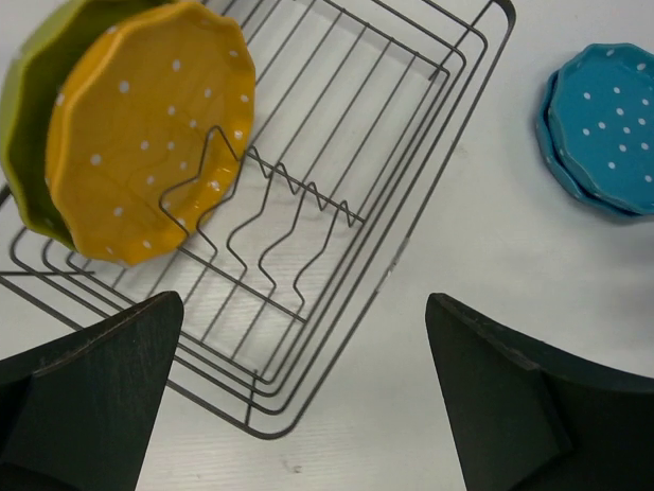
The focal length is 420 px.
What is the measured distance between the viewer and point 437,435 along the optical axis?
15.14 inches

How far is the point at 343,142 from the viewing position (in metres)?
0.426

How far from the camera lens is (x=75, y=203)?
244 mm

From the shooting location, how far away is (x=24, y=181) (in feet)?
0.774

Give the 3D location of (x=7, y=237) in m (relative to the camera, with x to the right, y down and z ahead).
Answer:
(-0.294, -0.008, 0.371)

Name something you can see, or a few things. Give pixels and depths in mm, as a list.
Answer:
- yellow-green plate [20,108]: 216 mm
- yellow plate [144,129]: 276 mm
- dish rack [334,192]: 409 mm

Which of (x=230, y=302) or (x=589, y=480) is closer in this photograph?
(x=589, y=480)

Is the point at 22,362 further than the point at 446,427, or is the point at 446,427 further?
the point at 446,427

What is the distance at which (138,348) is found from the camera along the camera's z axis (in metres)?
0.112

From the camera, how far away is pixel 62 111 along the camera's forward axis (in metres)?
0.211

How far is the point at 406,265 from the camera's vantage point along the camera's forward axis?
1.355 ft

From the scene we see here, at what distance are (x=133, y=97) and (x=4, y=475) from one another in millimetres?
236

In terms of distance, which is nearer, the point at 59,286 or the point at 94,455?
the point at 94,455

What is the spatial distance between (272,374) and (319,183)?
18.8 centimetres

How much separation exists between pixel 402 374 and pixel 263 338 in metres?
0.135

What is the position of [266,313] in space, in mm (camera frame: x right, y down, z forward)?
(-56, 63, 385)

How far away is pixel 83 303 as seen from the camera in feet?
1.200

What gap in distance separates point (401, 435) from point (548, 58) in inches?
17.55
